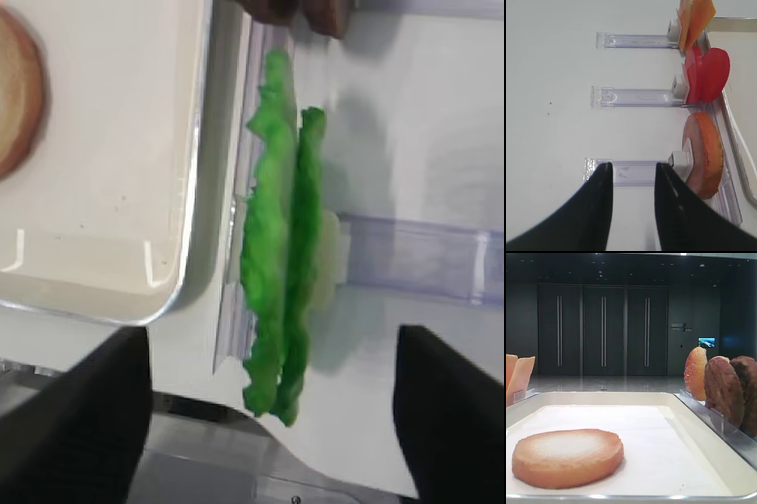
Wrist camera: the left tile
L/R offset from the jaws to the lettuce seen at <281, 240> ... right 0.3 cm
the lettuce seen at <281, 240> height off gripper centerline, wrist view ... up 2.0 cm
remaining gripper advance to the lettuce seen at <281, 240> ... 2.5 cm
